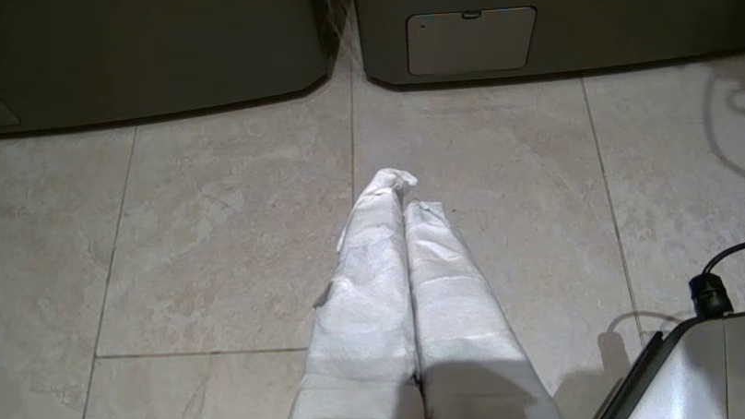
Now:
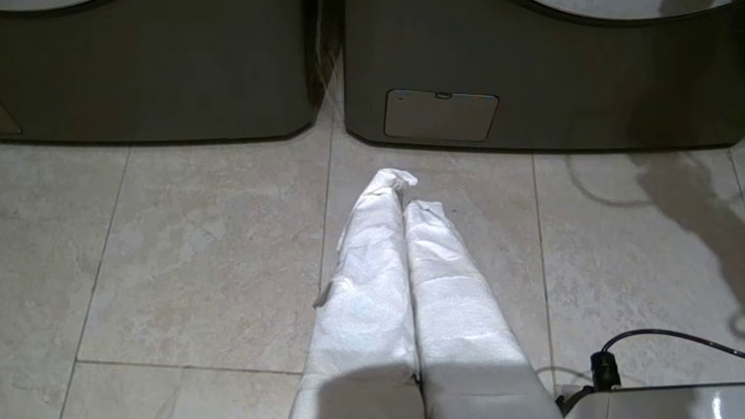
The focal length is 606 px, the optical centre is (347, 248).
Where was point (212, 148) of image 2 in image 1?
[223, 116]
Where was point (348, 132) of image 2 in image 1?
[370, 79]
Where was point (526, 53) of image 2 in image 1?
out of view
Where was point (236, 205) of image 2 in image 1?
[254, 172]
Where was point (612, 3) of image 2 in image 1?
out of view
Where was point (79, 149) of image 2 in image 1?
[84, 135]
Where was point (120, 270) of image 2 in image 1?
[135, 256]
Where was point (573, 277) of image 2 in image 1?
[646, 208]
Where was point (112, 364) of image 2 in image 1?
[133, 357]
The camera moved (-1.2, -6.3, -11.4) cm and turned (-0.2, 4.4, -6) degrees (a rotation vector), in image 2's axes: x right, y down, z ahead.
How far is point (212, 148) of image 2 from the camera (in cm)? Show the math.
Same point in image 1: (223, 116)
Lens distortion: small
With the camera's turn undone = (223, 116) rotated by (0.2, -4.4, 6) degrees = (189, 96)
Disparity in y = 96 - 148 = -52 px
Pixels from centre = 96 - 248 = -152 px
Depth = (focal length × move down - pixels from centre × move ahead) / disparity = (606 × (-6.3) - (-152) × (-11.4)) / (-52) = (-3817.8 - 1732.8) / (-52) = -5550.6 / (-52) = 106.7 cm
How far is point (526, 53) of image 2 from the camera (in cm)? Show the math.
Same point in image 1: out of view, so can't triangulate
Estimated depth ≈ 82.9 cm
